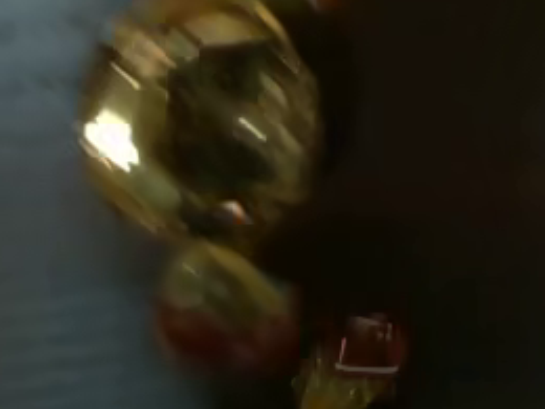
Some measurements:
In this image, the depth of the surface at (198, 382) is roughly 91 millimeters.
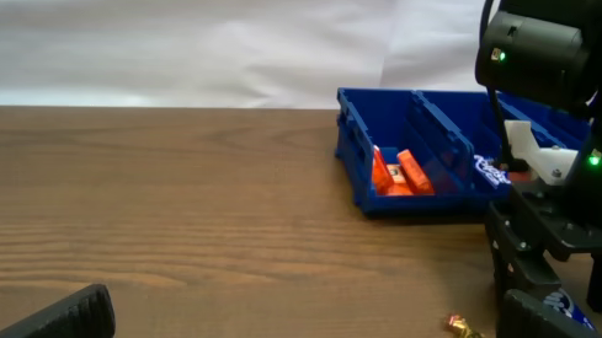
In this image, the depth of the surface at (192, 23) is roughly 548 millimeters.
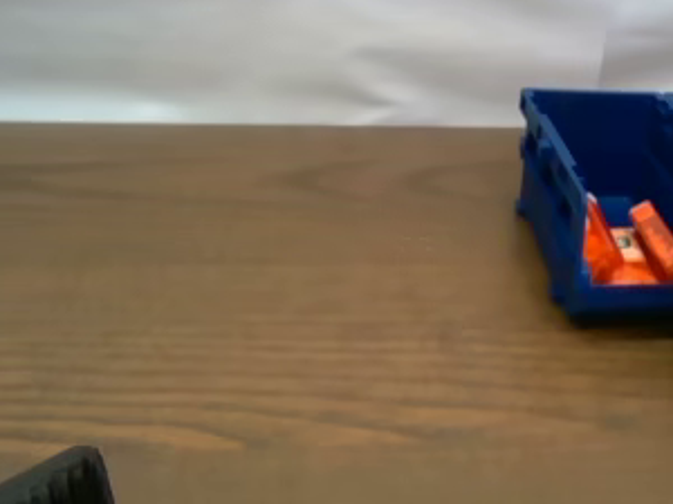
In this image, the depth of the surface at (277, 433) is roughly 338 millimeters.
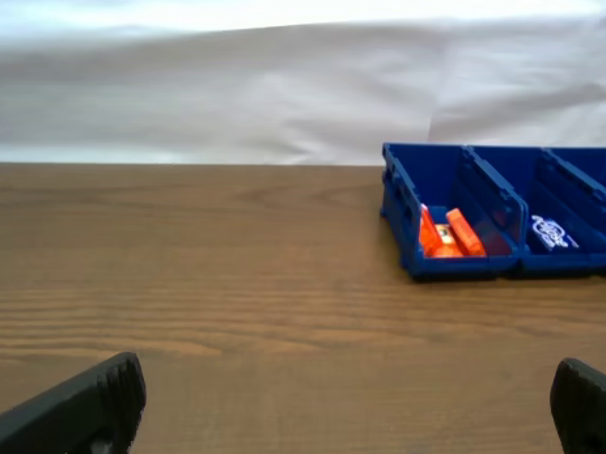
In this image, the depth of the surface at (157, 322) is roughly 355 millimeters.
